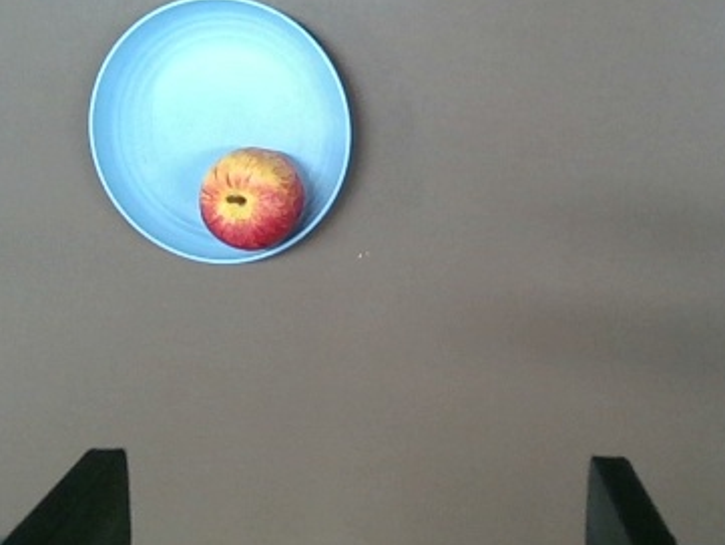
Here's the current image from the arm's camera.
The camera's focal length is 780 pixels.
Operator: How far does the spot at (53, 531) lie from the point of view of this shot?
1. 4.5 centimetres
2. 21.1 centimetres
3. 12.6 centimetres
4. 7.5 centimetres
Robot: 3
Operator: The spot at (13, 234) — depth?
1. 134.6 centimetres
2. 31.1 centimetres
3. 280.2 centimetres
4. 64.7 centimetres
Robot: 4
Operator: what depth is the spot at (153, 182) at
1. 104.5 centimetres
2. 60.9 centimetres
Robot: 2
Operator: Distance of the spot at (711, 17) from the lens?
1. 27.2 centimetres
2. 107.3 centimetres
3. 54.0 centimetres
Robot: 3
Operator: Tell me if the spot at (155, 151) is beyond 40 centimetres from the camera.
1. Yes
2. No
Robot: 1
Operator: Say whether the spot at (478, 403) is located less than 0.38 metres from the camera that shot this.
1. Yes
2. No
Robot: 2
